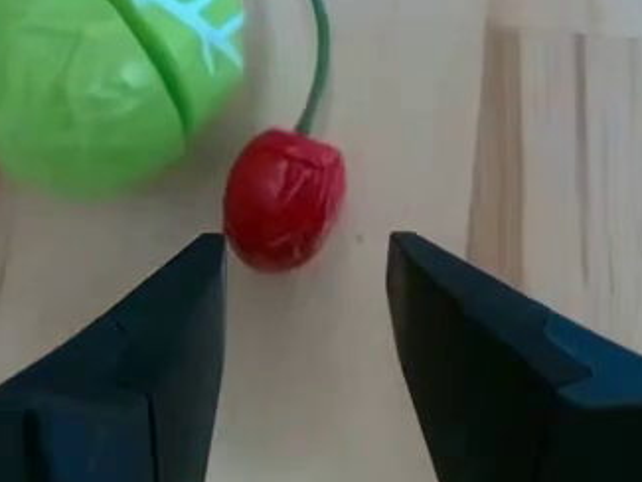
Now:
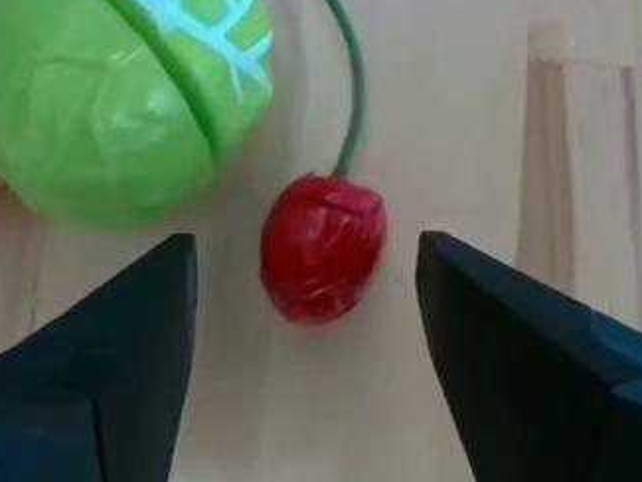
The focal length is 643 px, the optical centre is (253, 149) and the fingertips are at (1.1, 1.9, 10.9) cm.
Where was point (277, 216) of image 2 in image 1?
[240, 168]
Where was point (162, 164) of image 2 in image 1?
[135, 135]
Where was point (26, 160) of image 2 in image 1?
[2, 126]
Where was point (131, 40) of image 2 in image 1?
[107, 13]
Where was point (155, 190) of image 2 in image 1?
[127, 160]
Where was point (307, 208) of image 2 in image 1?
[269, 160]
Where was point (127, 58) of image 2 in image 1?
[103, 29]
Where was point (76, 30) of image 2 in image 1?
[54, 2]
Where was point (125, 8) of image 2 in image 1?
out of view
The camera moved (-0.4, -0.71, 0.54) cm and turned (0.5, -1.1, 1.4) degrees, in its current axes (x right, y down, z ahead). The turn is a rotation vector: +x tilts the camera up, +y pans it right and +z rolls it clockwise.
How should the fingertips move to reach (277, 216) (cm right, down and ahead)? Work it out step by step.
Match in image 1: (240, 168)
Lens distortion: small
Without the rotation = (240, 168) rotated by (-0.5, 1.1, -1.4) degrees = (253, 174)
Parallax in y = 174 - 216 = -42 px
Pixels from centre = 174 - 149 = 25 px
Depth = (focal length * move down - pixels from centre * move ahead) / parallax = (643 * (-0.71) - 25 * 0.54) / (-42) = (-456.53 - 13.5) / (-42) = -470.03 / (-42) = 11.2 cm
Right of the camera = (x - centre x) * depth / focal length = (277 - 253) * 11.2 / 643 = 0.4 cm
Down from the camera = (y - centre y) * depth / focal length = (216 - 149) * 11.2 / 643 = 1.2 cm
Offset = (right, down, depth) - fingertips = (0.4, 1.2, 11.2) - (1.1, 1.9, 10.9) = (-0.7, -0.7, 0.3) cm
Would the fingertips close on that exact spot? maybe
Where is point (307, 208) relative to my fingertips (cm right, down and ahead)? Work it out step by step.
Match in image 1: (269, 160)
Lens distortion: small
Without the rotation = (269, 160) rotated by (-0.5, 1.1, -1.4) degrees = (282, 165)
Parallax in y = 165 - 208 = -43 px
Pixels from centre = 165 - 149 = 16 px
Depth = (focal length * move down - pixels from centre * move ahead) / parallax = (643 * (-0.71) - 16 * 0.54) / (-43) = (-456.53 - 8.64) / (-43) = -465.17 / (-43) = 10.8 cm
Right of the camera = (x - centre x) * depth / focal length = (307 - 253) * 10.8 / 643 = 0.9 cm
Down from the camera = (y - centre y) * depth / focal length = (208 - 149) * 10.8 / 643 = 1.0 cm
Offset = (right, down, depth) - fingertips = (0.9, 1.0, 10.8) - (1.1, 1.9, 10.9) = (-0.2, -0.9, -0.1) cm
Would the fingertips close on that exact spot? yes
